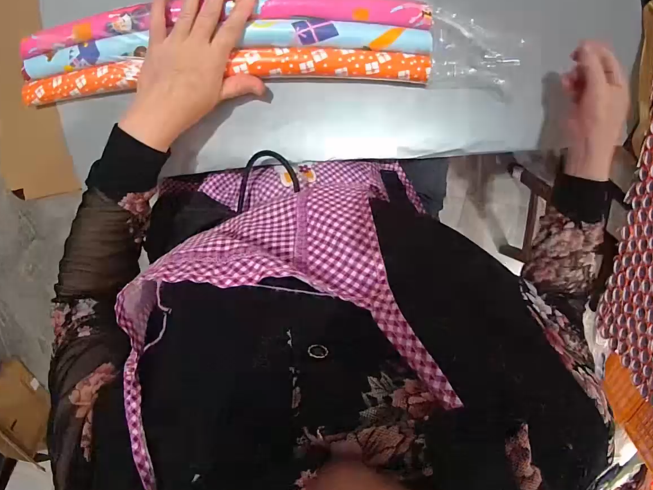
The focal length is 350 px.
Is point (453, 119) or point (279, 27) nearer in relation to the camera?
point (279, 27)

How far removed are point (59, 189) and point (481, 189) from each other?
1.006m

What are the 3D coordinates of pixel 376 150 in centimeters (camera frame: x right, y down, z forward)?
(5.8, -10.8, 38.6)

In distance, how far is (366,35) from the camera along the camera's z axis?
29.2cm

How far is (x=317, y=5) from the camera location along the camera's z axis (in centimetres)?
27.4

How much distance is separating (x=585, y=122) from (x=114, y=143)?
45.9cm

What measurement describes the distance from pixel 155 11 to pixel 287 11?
0.128 meters

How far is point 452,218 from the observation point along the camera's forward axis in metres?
0.967

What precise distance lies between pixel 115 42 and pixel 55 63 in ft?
0.269

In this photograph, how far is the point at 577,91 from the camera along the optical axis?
0.867 ft

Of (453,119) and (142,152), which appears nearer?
(142,152)

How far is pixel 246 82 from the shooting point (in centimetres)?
29.8

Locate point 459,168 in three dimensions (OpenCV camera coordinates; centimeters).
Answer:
(38.1, -21.3, 92.4)

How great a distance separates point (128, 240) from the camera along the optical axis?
0.287 meters

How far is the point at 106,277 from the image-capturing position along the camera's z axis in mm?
276

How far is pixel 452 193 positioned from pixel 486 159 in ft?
0.479

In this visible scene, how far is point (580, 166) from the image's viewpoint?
0.280 meters

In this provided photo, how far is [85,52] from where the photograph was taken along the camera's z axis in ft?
0.837

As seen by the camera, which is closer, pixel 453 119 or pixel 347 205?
pixel 347 205

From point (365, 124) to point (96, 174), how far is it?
29.2 cm

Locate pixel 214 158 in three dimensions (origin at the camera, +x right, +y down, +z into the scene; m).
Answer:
(-0.122, -0.094, 0.356)
